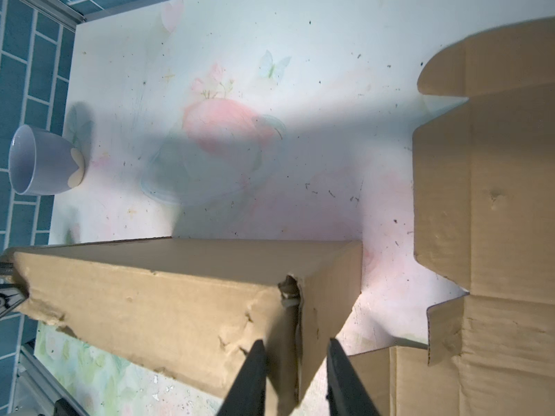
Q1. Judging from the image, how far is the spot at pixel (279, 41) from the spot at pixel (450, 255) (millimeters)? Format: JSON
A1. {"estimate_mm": 296}

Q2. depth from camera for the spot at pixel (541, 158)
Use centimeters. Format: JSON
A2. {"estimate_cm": 17.2}

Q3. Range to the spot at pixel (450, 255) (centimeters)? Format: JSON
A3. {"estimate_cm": 19.4}

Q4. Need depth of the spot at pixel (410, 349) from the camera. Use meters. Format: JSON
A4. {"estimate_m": 0.204}

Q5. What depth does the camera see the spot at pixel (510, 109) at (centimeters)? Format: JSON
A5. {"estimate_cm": 18.5}

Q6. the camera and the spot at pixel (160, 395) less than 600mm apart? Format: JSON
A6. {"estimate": true}

